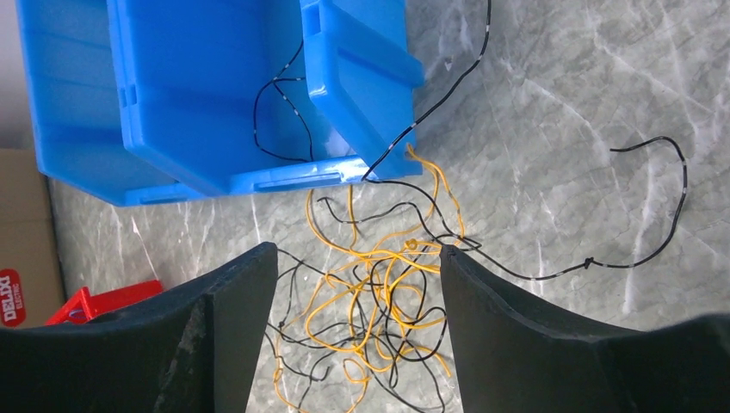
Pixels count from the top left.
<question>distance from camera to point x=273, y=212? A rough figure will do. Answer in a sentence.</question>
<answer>The range from the camera to point x=273, y=212 is 33 centimetres.</answer>
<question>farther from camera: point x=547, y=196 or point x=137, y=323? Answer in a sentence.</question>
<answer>Between point x=547, y=196 and point x=137, y=323, the more distant from the lens is point x=547, y=196.</answer>
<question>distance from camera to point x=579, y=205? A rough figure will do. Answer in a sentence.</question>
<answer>Point x=579, y=205 has a depth from the camera of 21 centimetres.</answer>
